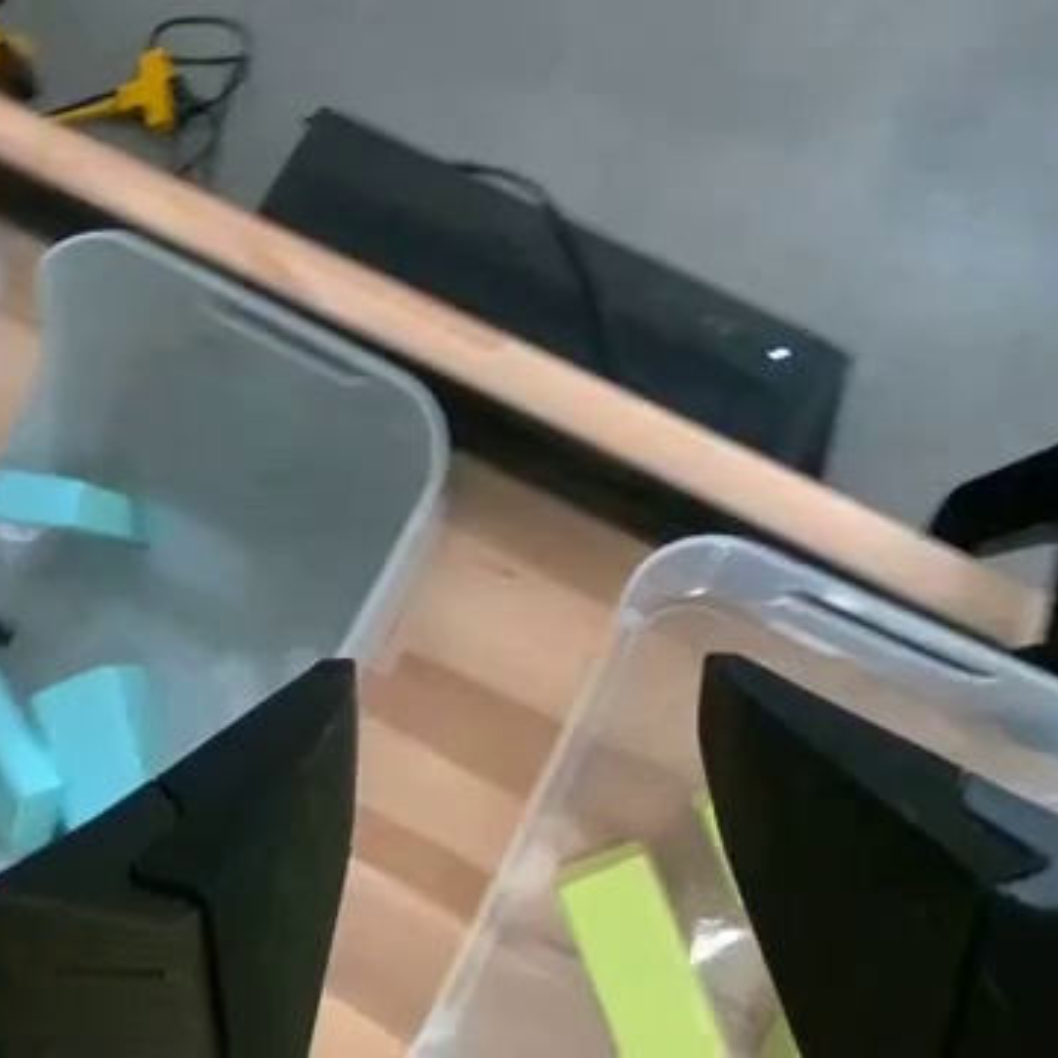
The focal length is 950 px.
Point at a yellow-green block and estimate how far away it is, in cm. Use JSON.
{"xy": [650, 994], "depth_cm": 27.8}
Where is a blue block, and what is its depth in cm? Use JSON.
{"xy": [10, 780], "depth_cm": 30.1}
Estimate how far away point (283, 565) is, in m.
0.342
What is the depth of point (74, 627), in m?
0.348
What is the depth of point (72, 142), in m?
0.375
